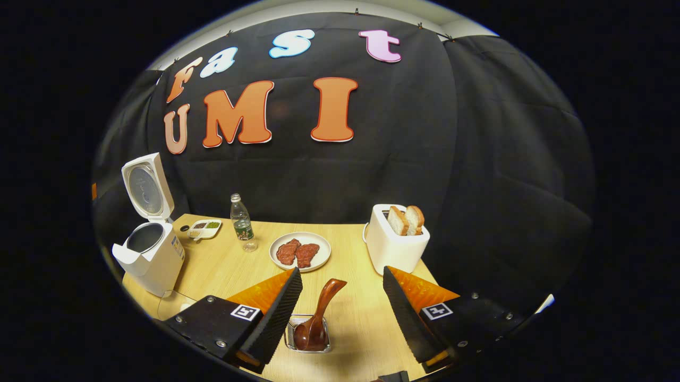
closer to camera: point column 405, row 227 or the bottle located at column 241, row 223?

Point column 405, row 227.

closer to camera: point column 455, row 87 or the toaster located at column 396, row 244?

The toaster located at column 396, row 244.

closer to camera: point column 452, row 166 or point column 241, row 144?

Point column 241, row 144.

